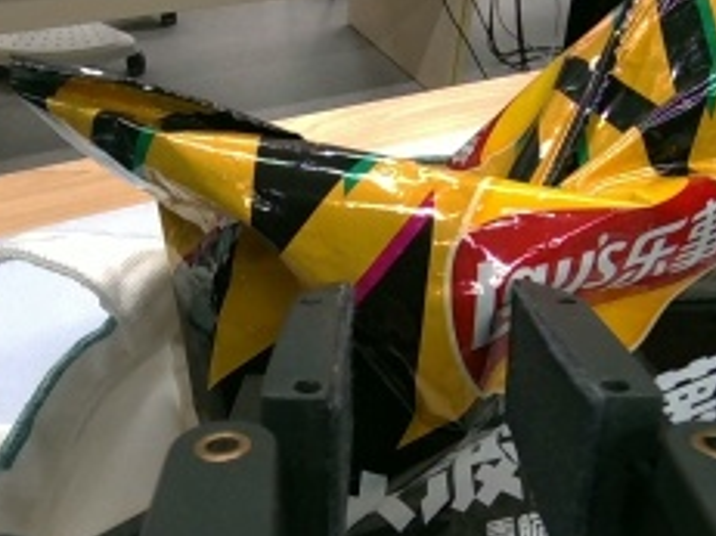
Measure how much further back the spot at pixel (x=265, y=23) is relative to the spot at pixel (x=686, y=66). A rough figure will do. Relative to the spot at pixel (x=686, y=66), the spot at pixel (x=265, y=23) is further back by 204 centimeters.
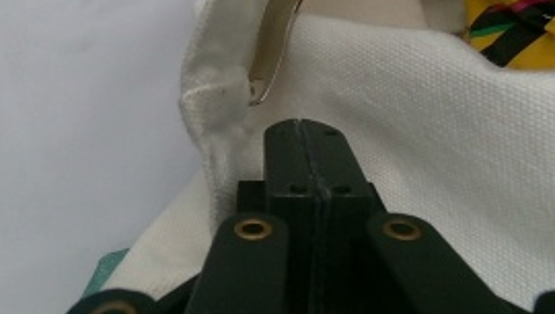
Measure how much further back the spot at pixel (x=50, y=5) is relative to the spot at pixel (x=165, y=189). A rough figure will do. Relative to the spot at pixel (x=165, y=189), the spot at pixel (x=50, y=5) is further back by 4 centimeters.
